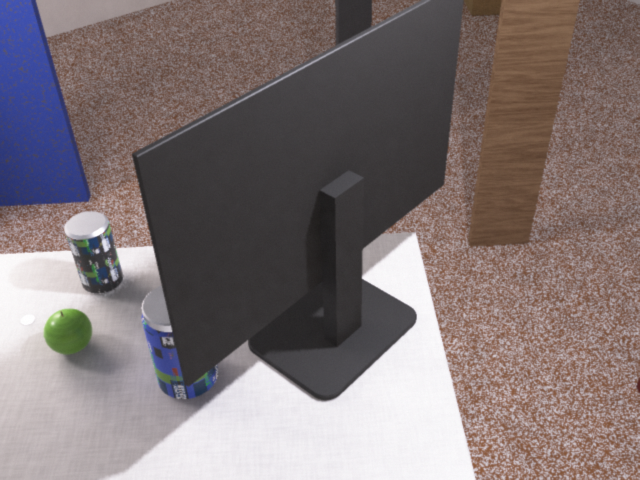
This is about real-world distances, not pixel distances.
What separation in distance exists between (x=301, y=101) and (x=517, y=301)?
1.562 metres

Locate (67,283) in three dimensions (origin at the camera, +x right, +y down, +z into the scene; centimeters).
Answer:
(-41.0, 7.1, 118.5)

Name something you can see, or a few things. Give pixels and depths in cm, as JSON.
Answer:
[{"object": "monitor", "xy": [298, 202], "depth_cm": 87.2}]

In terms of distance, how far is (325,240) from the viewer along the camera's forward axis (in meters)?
0.938

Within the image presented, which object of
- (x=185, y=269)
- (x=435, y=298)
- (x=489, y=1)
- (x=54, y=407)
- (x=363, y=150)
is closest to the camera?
(x=185, y=269)

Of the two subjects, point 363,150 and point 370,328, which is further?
point 370,328

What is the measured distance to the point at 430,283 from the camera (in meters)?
2.260

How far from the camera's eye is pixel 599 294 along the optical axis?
2206 mm

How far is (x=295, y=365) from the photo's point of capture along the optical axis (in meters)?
1.031

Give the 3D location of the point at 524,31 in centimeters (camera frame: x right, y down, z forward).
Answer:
(53.3, -54.4, 190.5)

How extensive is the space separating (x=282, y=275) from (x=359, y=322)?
0.207 m

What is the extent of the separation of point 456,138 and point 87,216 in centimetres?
201.0

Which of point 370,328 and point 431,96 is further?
point 370,328

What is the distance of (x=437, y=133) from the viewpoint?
1.065 meters

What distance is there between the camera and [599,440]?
1818mm

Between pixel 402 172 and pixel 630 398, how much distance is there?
1231mm

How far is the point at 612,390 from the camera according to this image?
6.343 feet

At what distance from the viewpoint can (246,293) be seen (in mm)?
871
